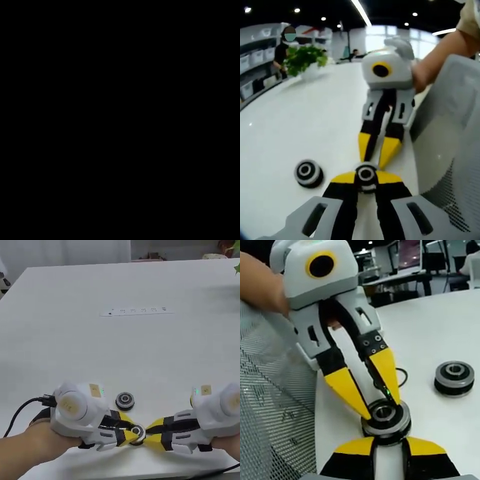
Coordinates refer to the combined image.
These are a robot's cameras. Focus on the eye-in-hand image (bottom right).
**What's the z-distance of point column 458, row 282 from the camera? Reply in plain English.**
1554 mm from the camera.

**Judging from the image, how far is point column 373, row 244 from point column 458, row 282? Reply in plain English.**
Roughly 3737 mm in a straight line.

**In the actual world, point column 455, row 450 is how far from point column 307, row 268? Reply in plain English.**
It comes to 193 mm.

**camera distance: point column 455, row 450 less than point column 373, row 244? Write 1 for yes and 0 for no.**
1

**Is the distance from the camera to point column 464, row 280 smaller than the distance from the camera to point column 373, row 362? Write 1 for yes and 0 for no.**
0

**Please report the distance between the lens and point column 307, row 268. Reply in plain English.**
125 mm or so.

